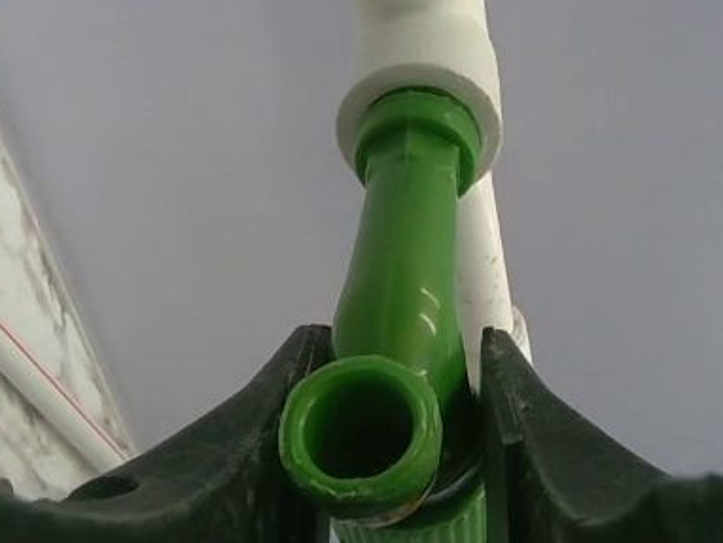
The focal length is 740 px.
Looking through the camera, the surface at column 311, row 243 is about 68 cm away.
From the look of it, the white tee at pixel column 423, row 35 is 16 cm from the camera.
The nearer to the camera, of the surface at column 551, row 398 and the green faucet at pixel column 404, row 262, is the surface at column 551, row 398.
